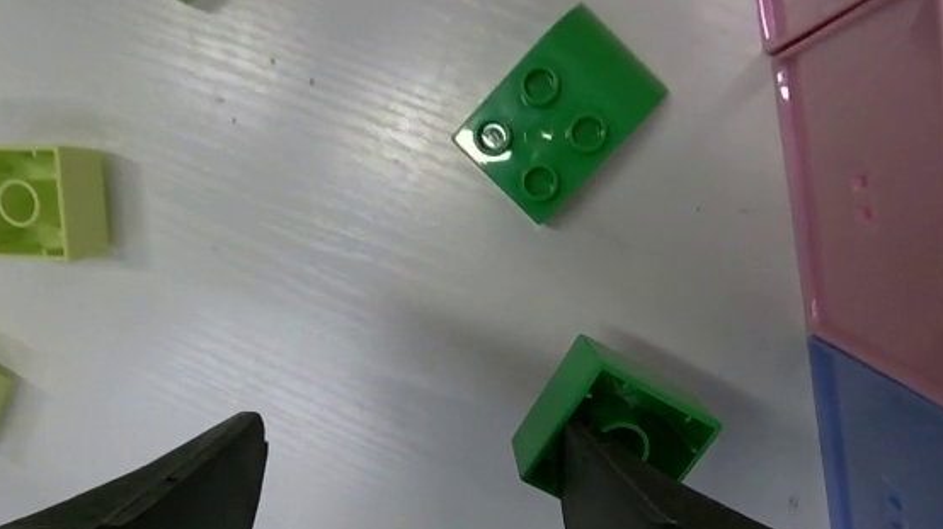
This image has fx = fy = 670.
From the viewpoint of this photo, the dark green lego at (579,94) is 16 centimeters away.
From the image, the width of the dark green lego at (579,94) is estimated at 3 centimeters.
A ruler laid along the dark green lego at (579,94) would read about 5 centimeters.
